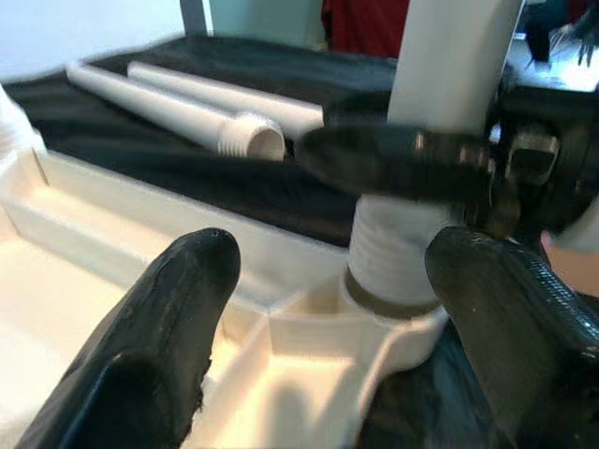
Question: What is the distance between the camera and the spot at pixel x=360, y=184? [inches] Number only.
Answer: 4.4

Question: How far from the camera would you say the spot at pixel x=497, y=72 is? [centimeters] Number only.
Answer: 11.1

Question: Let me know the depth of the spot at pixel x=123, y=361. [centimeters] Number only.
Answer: 5.5

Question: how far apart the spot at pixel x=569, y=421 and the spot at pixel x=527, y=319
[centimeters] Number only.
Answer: 1.5

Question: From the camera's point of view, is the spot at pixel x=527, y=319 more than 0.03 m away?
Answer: Yes.

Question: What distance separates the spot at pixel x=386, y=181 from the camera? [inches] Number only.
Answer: 4.3

